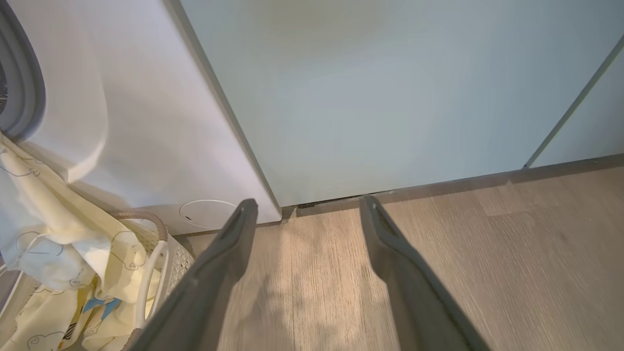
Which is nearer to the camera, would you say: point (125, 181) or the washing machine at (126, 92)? the washing machine at (126, 92)
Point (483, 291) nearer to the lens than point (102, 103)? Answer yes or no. no
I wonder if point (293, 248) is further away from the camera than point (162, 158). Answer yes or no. yes
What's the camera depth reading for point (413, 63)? 9.2 inches
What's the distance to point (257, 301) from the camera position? 16.8 inches
